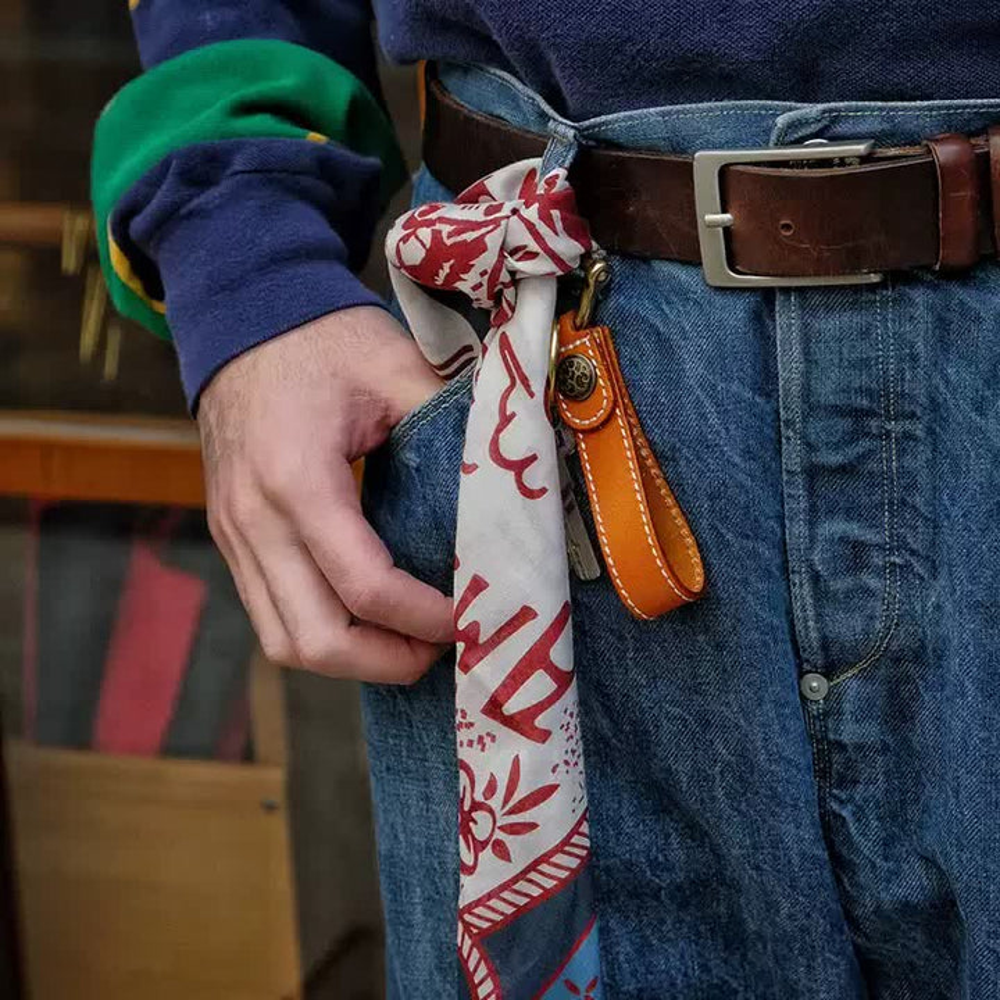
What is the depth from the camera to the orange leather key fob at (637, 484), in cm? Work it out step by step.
Edge pixels: (560, 317), (676, 610)
Actual size across the line of sight ≈ 14.5 cm
Size in the image = √((676 − 560)² + (610 − 317)²) = 315 px
Focal length ≈ 1490 px
Depth = focal length × actual size ÷ size in the image = 1490 × 14.5 ÷ 315 = 68.6 cm
